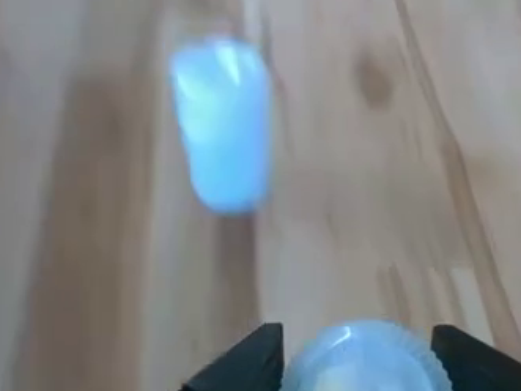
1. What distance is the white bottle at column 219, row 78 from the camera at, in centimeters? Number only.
17.1
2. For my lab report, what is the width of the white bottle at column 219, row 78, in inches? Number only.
1.2
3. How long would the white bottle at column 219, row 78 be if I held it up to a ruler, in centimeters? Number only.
6.8
